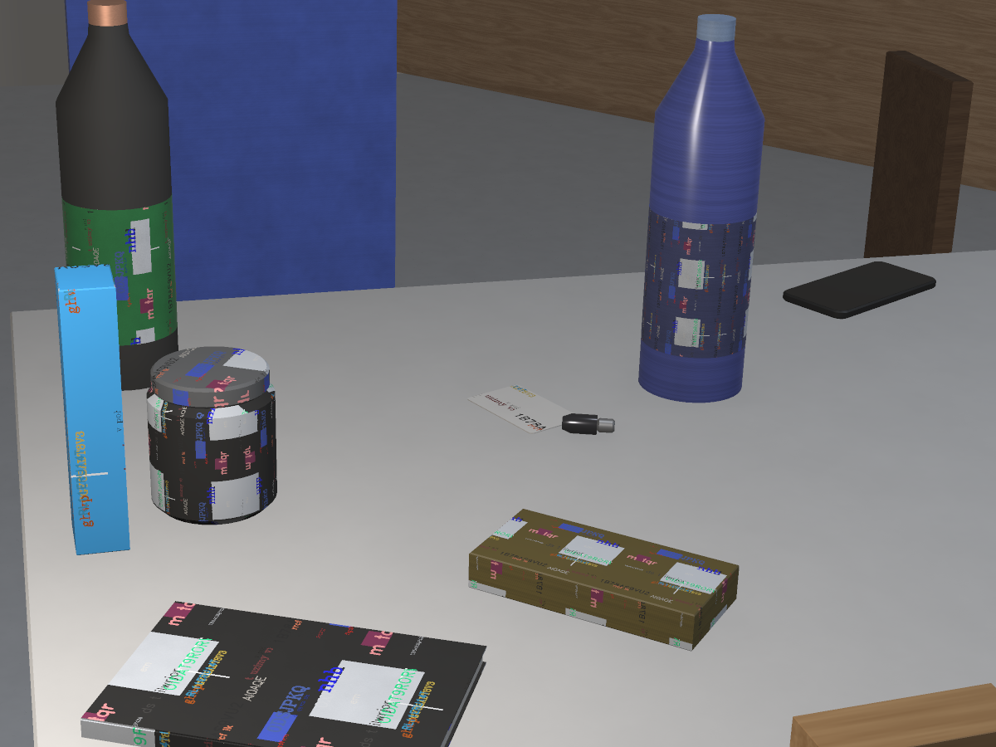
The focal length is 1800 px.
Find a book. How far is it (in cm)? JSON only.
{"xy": [283, 685], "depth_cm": 105.7}
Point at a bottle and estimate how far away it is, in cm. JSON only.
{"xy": [701, 224], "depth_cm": 143.9}
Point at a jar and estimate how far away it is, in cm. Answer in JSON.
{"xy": [212, 435], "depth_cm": 123.7}
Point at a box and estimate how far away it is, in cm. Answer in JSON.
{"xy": [93, 407], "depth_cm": 118.6}
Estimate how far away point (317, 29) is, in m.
2.777
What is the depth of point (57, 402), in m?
1.460
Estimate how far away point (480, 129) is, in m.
5.284
